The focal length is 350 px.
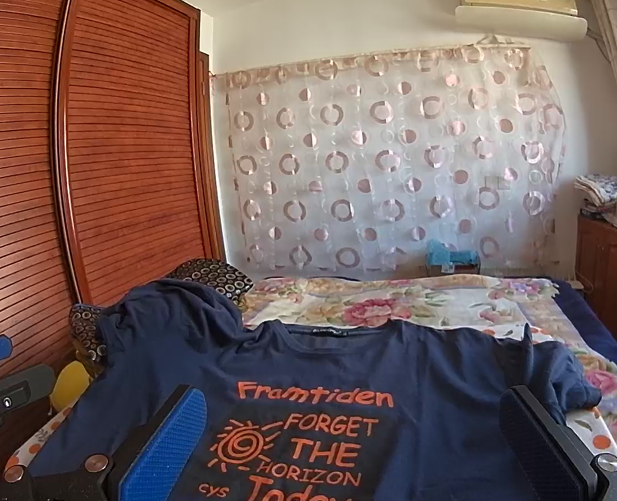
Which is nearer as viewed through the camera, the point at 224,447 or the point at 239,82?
the point at 224,447

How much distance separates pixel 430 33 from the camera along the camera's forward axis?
1.843 metres

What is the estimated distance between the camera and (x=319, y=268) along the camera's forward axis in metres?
2.400

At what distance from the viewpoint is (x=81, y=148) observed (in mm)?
863

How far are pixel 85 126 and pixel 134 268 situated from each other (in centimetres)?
49.9

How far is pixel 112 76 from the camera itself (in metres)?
0.941

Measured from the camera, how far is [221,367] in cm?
46.6

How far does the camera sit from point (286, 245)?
244.4 centimetres

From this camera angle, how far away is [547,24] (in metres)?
1.430

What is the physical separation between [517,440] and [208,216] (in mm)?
1569

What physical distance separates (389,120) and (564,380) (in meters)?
2.020

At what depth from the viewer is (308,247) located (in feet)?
7.861

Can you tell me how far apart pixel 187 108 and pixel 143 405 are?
1.321 m

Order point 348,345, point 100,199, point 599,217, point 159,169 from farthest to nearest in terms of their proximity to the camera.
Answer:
point 599,217 > point 159,169 > point 100,199 > point 348,345

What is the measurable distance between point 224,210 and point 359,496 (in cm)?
245.5

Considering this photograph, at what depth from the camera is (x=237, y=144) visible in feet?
7.829

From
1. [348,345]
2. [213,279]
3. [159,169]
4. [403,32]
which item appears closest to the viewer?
[348,345]

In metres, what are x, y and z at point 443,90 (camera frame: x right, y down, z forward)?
(0.796, -1.023, 1.897)

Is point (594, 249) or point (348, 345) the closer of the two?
point (348, 345)

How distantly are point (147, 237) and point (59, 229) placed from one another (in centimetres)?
37.3

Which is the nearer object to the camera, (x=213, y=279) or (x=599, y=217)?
(x=213, y=279)

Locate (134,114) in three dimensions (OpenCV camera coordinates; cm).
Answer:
(-62.9, -49.3, 106.9)

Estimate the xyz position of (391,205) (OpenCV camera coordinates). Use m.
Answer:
(0.518, -0.292, 2.163)
